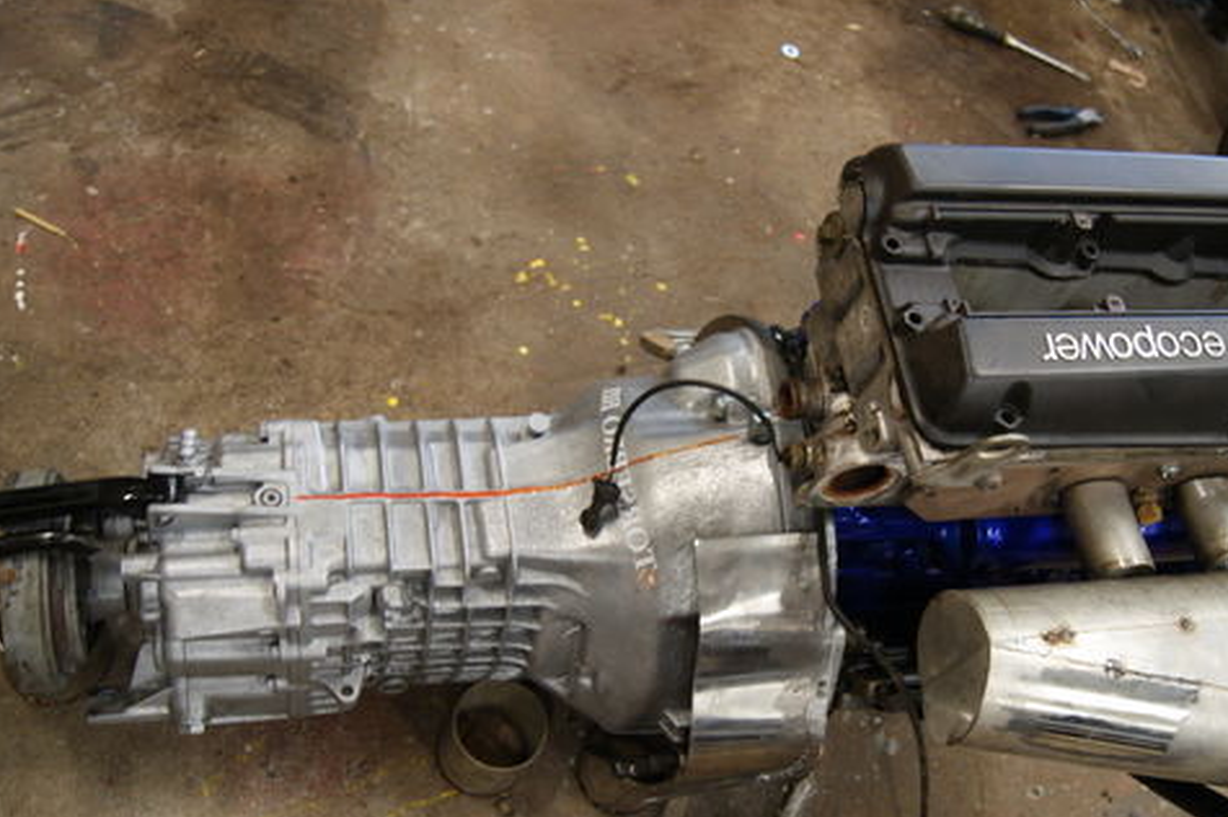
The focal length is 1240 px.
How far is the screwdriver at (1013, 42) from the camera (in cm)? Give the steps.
Opposite edges: (939, 10), (1089, 78)
Real size across the view ≈ 26.4 cm
Size in the image = √((1089 − 939)² + (78 − 10)²) = 165 px
Distance = focal length × real size ÷ size in the image = 1240 × 26.4 ÷ 165 = 198.4 cm
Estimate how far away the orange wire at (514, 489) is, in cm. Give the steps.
Opposite edges: (297, 501), (738, 441)
Real size across the view ≈ 36.9 cm
Size in the image = √((738 − 297)² + (501 − 441)²) = 445 px
Distance = focal length × real size ÷ size in the image = 1240 × 36.9 ÷ 445 = 102.8 cm
